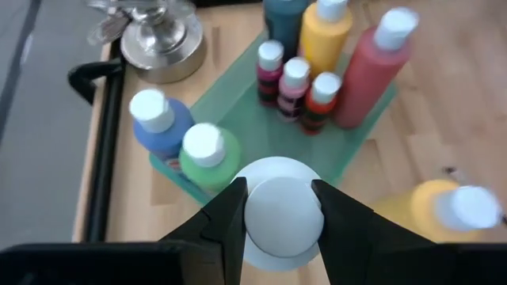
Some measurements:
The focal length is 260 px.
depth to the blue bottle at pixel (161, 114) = 19 cm.
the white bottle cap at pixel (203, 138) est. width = 3 cm.
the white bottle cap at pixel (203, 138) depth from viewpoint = 18 cm.
